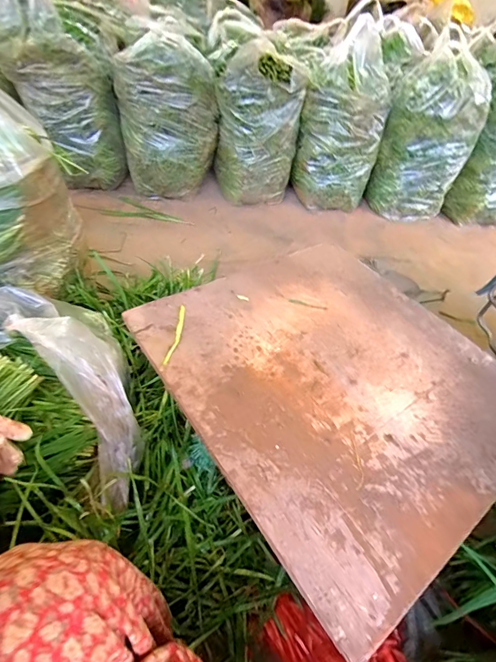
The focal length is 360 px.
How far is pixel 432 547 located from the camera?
13.67 inches

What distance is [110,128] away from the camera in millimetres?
1248

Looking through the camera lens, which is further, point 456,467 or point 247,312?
point 247,312

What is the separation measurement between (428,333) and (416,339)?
0.03 metres

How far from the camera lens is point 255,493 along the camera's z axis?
35.6 centimetres

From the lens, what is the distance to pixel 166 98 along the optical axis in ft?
3.82

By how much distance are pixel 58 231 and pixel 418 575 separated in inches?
29.92

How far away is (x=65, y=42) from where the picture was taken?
1.07m

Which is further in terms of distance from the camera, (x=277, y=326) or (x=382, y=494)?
(x=277, y=326)

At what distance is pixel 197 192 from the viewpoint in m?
1.43

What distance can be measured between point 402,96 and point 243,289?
45.84 inches

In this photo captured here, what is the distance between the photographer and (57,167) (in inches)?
27.30

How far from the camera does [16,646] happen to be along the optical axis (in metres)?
0.20

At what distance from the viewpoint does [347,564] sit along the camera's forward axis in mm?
326

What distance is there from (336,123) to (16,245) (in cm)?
115.6

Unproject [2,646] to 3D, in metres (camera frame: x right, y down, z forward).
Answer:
(-0.139, 0.179, 0.204)

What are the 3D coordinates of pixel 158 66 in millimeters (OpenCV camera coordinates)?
(-282, -828, 1087)

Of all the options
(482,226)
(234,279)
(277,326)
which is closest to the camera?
(277,326)

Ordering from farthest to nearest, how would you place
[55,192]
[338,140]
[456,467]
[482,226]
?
[482,226] → [338,140] → [55,192] → [456,467]

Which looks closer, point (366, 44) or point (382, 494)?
point (382, 494)

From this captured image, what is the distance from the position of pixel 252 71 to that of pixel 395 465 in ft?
3.86

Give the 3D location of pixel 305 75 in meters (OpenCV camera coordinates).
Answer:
(0.189, -0.840, 1.159)

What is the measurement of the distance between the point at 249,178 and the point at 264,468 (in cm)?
119.8
